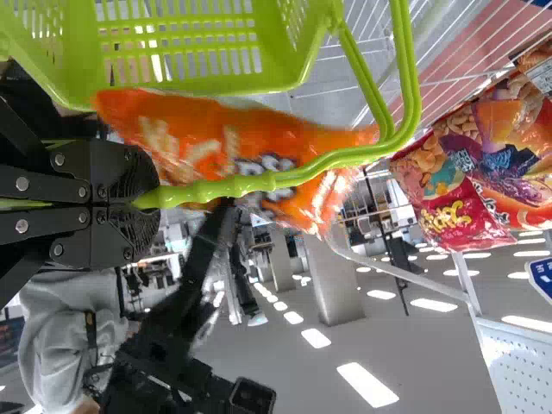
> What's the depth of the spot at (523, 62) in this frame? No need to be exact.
In camera coordinates, the spot at (523, 62) has a depth of 341 millimetres.
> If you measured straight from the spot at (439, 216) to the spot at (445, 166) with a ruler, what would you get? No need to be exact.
Measured point to point, the spot at (439, 216) and the spot at (445, 166) are 91 millimetres apart.
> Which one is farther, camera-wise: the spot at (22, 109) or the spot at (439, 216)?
Depth comparison of the spot at (22, 109) and the spot at (439, 216): the farther is the spot at (22, 109).
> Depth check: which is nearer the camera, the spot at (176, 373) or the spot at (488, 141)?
Between the spot at (488, 141) and the spot at (176, 373), the nearer to the camera turns out to be the spot at (176, 373).
